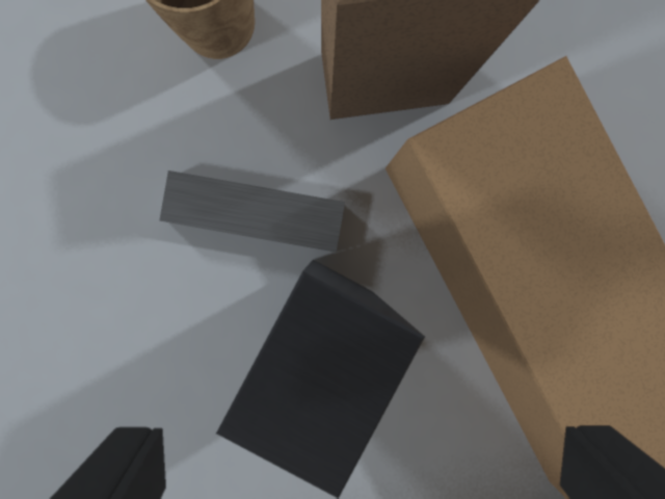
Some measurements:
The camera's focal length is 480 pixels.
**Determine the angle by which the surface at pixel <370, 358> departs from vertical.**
~90°

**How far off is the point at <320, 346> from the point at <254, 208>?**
~13.0 cm

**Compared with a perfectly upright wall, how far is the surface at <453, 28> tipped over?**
~0°

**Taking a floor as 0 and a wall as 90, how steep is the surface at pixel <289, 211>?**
~0°

